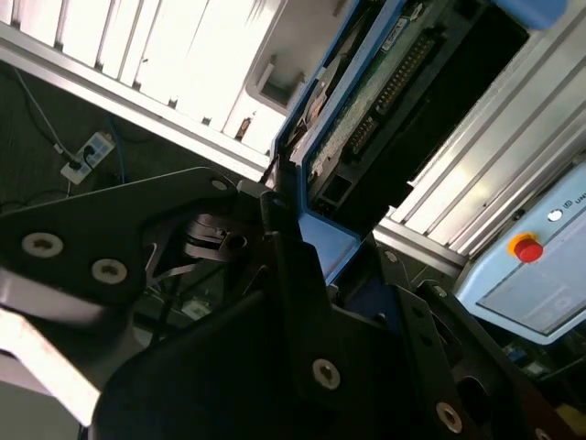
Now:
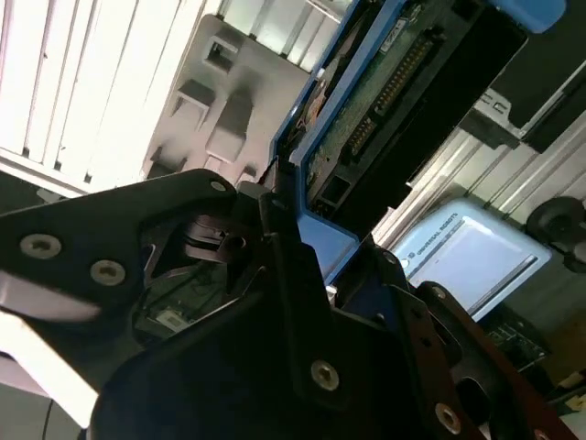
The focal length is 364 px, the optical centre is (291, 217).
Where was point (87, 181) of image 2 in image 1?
[171, 105]
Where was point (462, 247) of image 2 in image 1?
out of view
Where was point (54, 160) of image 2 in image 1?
[133, 78]
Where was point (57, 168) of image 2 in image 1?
[135, 87]
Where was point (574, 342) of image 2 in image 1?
out of view
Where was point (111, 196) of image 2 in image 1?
on the gripper
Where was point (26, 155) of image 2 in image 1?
[98, 69]
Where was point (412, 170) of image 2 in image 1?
on the gripper
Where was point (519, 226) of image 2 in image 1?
out of view
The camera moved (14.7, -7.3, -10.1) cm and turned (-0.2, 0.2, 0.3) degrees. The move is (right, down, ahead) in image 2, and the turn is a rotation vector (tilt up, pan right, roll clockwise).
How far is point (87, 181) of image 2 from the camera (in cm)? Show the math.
Match in image 1: (171, 105)
Lens distortion: small
With the camera's turn undone = (171, 105) rotated by (0.2, -0.2, -0.3) degrees = (169, 104)
Shift in x = 169 - 87 = 82 px
Pixels from centre = 169 - 291 = -122 px
Depth = (focal length × move right - pixels from centre × move ahead) / shift = (364 × 14.7 - (-122) × (-10.1)) / 82 = (5350.8 - 1232.2) / 82 = 4118.6 / 82 = 50.2 cm
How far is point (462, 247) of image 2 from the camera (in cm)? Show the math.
Match in image 1: out of view, so can't triangulate
Depth by eye ≈ 52.9 cm
